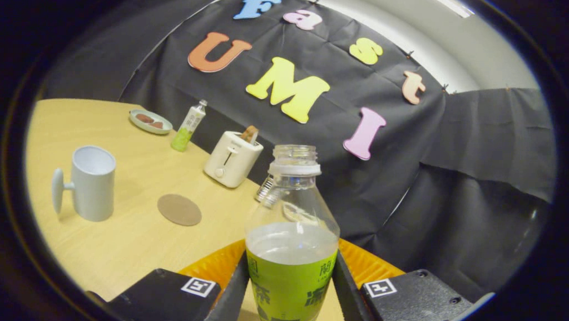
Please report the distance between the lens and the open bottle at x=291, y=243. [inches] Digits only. 3.4
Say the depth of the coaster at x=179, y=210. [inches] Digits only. 12.3
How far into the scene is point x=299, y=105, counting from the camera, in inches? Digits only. 32.2
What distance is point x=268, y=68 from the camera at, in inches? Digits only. 30.9
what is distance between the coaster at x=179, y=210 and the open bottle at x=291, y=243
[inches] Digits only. 12.8
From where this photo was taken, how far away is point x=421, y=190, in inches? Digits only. 28.3
